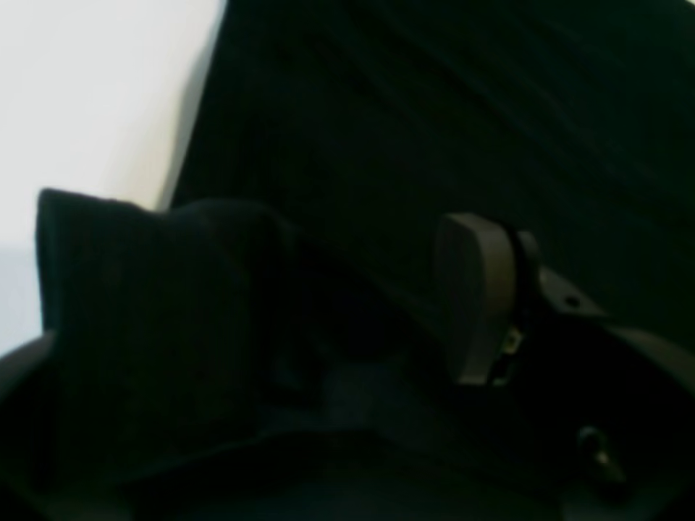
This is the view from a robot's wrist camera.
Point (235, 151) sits 16 centimeters from the camera.
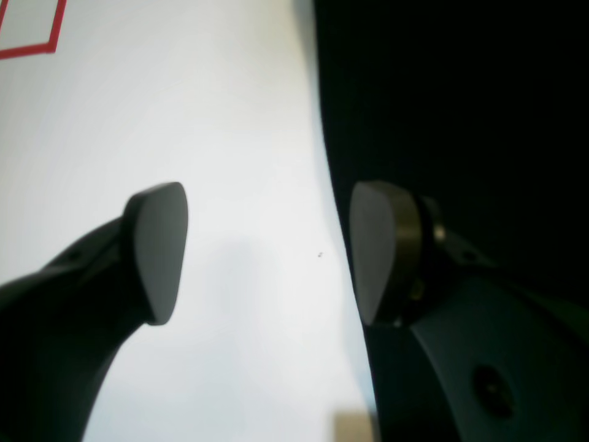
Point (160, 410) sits 20 centimeters from the camera.
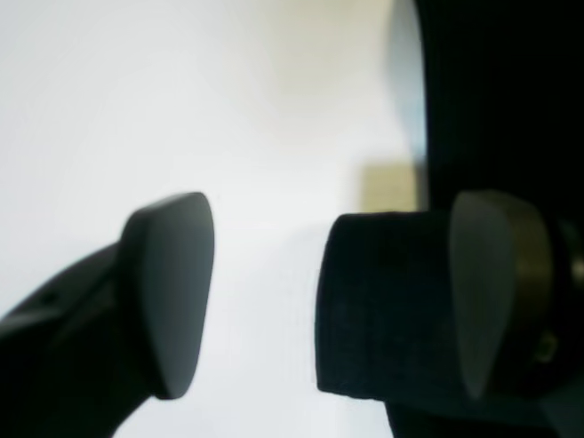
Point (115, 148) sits 19 centimeters from the camera.
